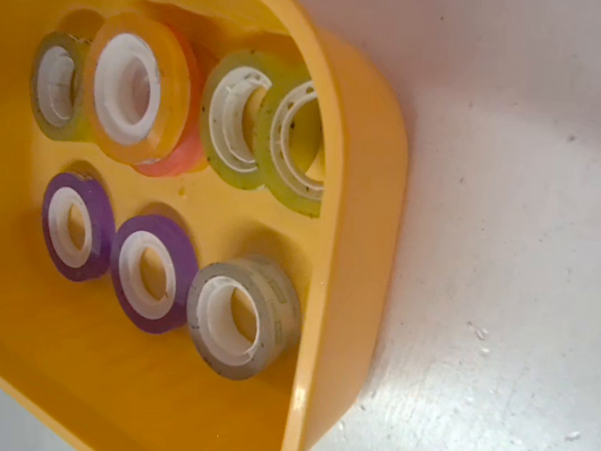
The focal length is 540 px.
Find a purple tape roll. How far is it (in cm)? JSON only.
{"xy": [78, 202], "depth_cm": 28.3}
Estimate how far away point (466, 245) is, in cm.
18.7
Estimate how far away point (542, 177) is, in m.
0.17
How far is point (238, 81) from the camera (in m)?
0.21
